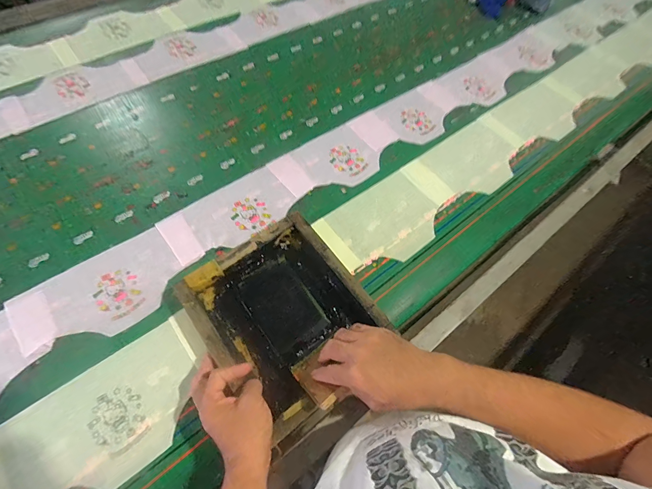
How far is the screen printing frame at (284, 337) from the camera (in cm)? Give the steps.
Opposite edges: (240, 245), (340, 402)
Physical span ≈ 30.5 cm
Span in the image = sqrt((340 - 240)^2 + (402 - 245)^2) = 186 px
Focal length ≈ 330 px
Depth = focal length * physical span / span in the image = 330 * 30.5 / 186 = 54.1 cm
